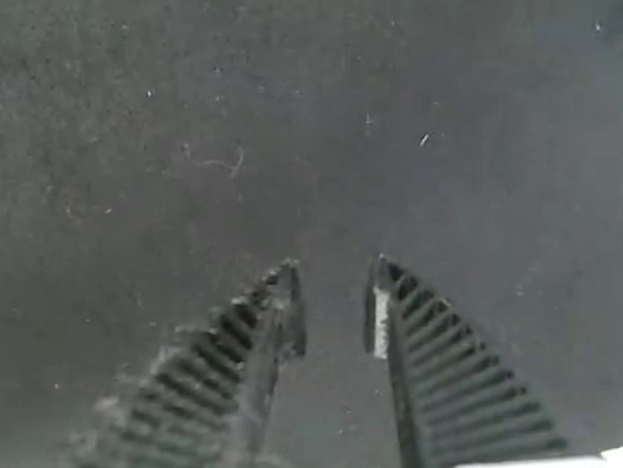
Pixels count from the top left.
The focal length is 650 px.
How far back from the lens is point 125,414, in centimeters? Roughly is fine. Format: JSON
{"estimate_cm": 9}
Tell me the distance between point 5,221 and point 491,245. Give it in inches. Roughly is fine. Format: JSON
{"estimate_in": 7}
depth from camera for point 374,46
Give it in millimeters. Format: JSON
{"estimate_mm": 215}
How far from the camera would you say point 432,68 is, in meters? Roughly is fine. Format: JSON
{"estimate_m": 0.22}
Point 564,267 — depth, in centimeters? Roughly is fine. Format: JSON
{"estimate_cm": 25}
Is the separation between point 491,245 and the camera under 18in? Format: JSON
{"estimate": true}
